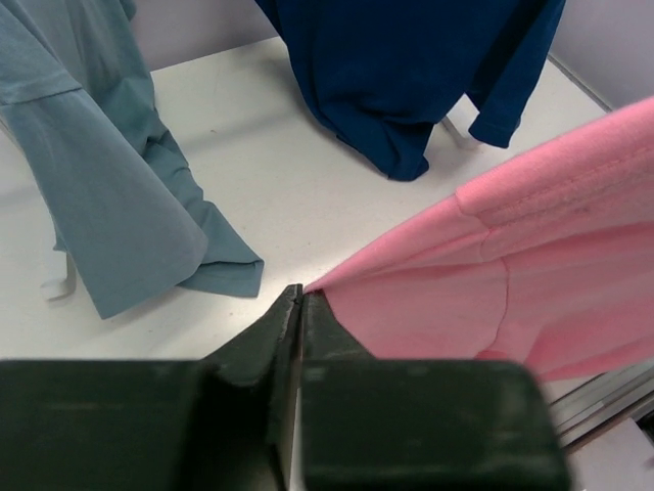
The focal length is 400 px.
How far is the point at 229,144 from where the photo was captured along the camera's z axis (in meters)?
0.597

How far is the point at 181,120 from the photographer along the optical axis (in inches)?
24.30

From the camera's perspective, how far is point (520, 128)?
24.68 inches

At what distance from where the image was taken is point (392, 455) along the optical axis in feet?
0.098

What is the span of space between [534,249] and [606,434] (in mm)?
416

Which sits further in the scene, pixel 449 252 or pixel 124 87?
pixel 124 87

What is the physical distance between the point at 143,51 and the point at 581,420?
794 mm

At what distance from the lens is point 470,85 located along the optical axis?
17.94 inches

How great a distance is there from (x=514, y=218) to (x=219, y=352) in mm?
93

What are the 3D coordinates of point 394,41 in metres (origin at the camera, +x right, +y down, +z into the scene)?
(0.090, -0.248, 0.476)

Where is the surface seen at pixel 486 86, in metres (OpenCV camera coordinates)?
(0.188, -0.183, 0.446)

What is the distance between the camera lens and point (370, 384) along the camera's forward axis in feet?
0.109

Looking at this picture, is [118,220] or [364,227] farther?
[364,227]

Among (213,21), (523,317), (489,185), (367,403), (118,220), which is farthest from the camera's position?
(213,21)

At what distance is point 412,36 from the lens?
1.507 ft

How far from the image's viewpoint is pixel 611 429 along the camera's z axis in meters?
0.427

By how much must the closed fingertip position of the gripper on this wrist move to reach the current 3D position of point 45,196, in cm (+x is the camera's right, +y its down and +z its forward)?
(-16.6, -4.9, 9.8)

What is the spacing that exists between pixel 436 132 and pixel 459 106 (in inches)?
2.20

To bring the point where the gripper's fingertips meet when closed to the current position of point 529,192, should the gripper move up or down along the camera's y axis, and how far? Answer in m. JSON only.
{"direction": "up", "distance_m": 0.033}

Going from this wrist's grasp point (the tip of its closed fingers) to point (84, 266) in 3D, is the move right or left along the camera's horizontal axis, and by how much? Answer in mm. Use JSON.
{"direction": "left", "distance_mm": 174}

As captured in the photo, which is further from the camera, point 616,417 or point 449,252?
point 616,417

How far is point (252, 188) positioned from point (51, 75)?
13.70 inches

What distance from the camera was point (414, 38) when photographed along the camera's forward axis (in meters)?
0.459

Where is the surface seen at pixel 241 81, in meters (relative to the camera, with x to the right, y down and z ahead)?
(-0.128, -0.277, 0.658)

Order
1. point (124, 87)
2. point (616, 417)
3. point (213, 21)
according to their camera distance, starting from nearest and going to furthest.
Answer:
1. point (616, 417)
2. point (124, 87)
3. point (213, 21)

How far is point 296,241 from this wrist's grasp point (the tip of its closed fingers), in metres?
0.378

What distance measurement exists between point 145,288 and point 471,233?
1.045 feet
